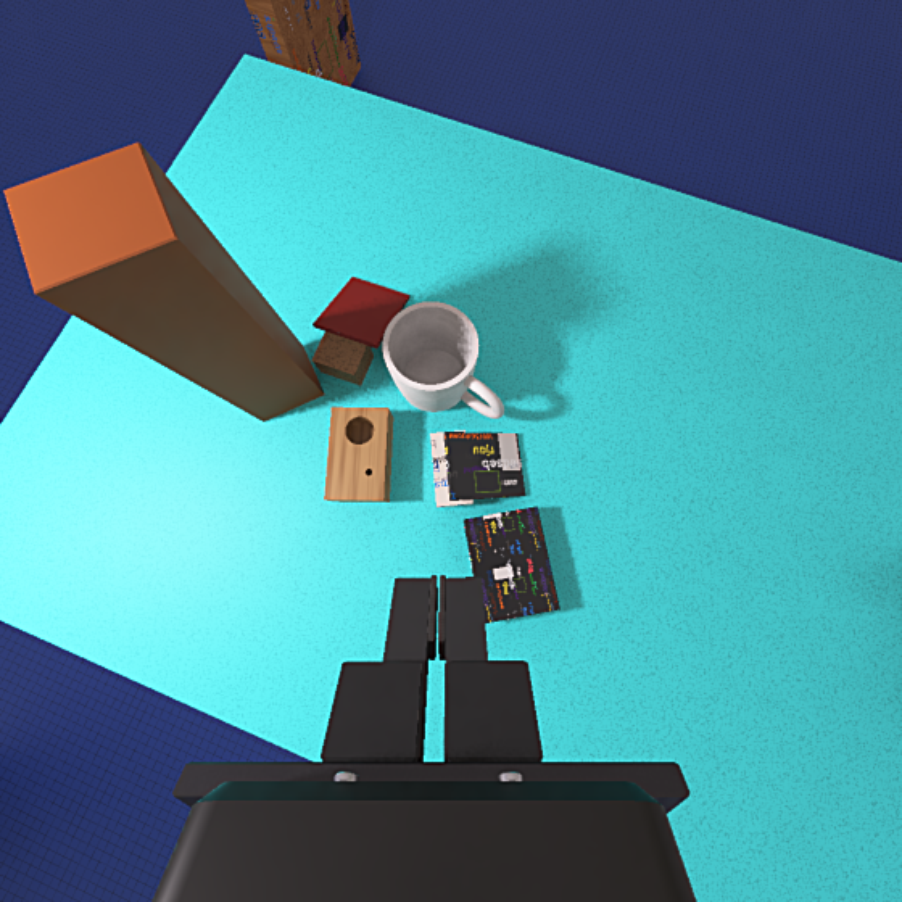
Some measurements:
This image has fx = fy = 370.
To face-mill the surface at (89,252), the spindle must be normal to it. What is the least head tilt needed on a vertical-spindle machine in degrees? Roughly 0 degrees.
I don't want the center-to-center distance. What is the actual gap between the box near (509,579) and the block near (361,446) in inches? Roughly 3 inches.
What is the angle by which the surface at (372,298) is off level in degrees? Roughly 21 degrees.
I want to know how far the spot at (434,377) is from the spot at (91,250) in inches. Roughly 10 inches.
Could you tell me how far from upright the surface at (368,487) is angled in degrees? Roughly 90 degrees.
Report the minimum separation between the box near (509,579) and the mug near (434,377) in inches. Roughly 3 inches.
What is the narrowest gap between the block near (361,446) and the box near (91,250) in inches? Roughly 1 inch.
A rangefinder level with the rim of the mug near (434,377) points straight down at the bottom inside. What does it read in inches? Roughly 3 inches.
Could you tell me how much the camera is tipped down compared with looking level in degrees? Roughly 79 degrees.
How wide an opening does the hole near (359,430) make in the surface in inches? Roughly 1 inch.
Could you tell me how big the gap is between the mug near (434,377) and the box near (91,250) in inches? Roughly 3 inches.
